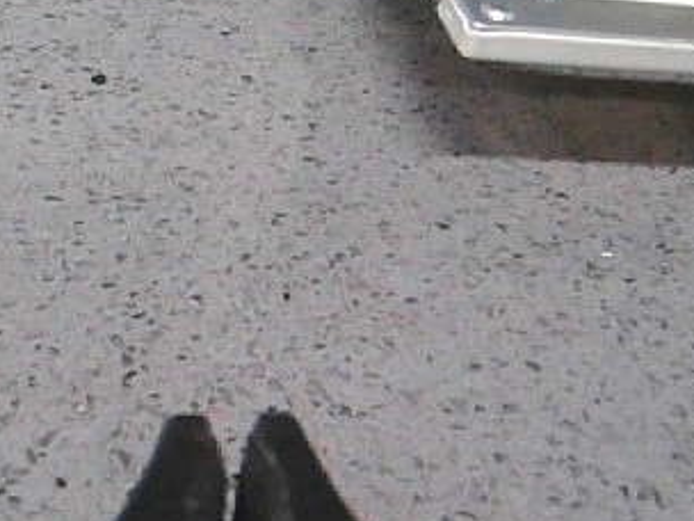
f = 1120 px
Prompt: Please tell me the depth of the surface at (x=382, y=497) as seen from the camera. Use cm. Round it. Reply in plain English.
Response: The range from the camera to the surface at (x=382, y=497) is 18 cm.

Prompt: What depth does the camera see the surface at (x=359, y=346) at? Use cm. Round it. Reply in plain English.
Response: Relative to the camera, the surface at (x=359, y=346) sits at a depth of 20 cm.

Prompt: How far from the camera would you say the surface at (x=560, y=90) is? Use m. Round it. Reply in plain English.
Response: The depth of the surface at (x=560, y=90) is 0.29 m.

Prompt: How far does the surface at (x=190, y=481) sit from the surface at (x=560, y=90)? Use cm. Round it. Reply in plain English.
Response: A string stretched from the surface at (x=560, y=90) to the surface at (x=190, y=481) would measure 22 cm.

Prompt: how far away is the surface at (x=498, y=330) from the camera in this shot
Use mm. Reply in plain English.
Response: From the lens, the surface at (x=498, y=330) is about 215 mm away.

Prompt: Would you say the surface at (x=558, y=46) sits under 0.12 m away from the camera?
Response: No.

